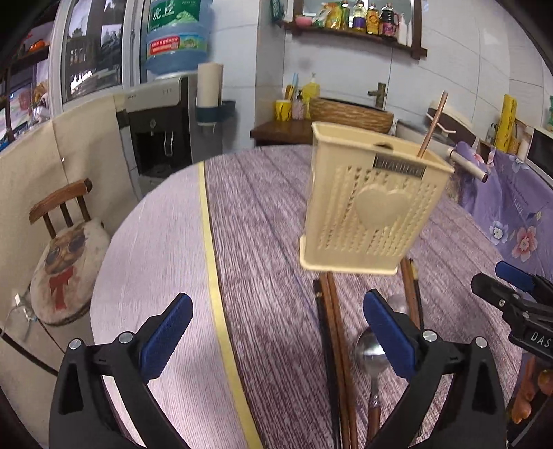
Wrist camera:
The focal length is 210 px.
distance the spot at pixel (368,345) to the spot at pixel (311,113) (centimeters) = 88.5
distance the spot at pixel (281,132) to the spot at pixel (196,371) (centimeters) = 81.6
distance the spot at pixel (161,99) to the spot at pixel (307,364) (centimeters) = 80.9
camera-to-spot at pixel (281,132) distance (centimeters) = 77.3
the spot at pixel (161,99) depth value (centimeters) = 54.5
farther item, the spot at pixel (368,345) vs the spot at pixel (311,113) = spot at pixel (311,113)
the spot at pixel (231,191) depth from viewpoint (centimeters) = 37.4
the spot at pixel (196,371) depth (from camera) (centimeters) = 14.7
